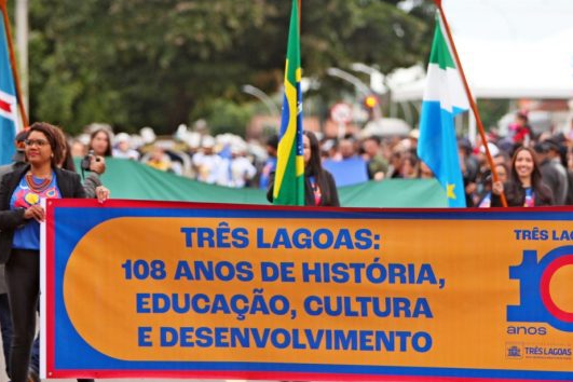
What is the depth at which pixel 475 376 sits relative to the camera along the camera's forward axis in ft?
30.3

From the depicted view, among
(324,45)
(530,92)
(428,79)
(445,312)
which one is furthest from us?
(324,45)

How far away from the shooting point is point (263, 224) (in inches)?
375

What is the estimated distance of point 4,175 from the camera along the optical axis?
9.95 meters

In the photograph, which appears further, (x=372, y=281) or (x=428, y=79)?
(x=428, y=79)

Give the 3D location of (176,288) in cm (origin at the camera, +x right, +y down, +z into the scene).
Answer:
(-67, 59, 961)

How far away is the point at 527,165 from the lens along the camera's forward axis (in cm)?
1401

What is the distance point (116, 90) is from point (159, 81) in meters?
2.38

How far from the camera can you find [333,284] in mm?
9475

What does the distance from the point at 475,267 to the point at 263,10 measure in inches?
1897

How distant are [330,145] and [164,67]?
26.0 metres

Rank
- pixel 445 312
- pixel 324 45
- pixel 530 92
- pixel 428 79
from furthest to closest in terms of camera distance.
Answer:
pixel 324 45, pixel 530 92, pixel 428 79, pixel 445 312

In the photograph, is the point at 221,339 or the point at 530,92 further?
the point at 530,92

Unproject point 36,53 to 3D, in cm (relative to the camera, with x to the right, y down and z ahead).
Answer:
(-947, -520, 6059)

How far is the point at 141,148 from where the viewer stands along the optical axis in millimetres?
38451

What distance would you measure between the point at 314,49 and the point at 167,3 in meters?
5.53

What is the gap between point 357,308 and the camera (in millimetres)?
9427

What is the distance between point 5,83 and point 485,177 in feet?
19.5

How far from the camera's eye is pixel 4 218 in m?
9.60

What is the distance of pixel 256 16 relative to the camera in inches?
2229

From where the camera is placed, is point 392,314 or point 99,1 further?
point 99,1

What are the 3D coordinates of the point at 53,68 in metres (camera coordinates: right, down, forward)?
(-8.71, -4.57, 59.83)

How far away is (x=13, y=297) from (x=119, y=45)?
48104mm
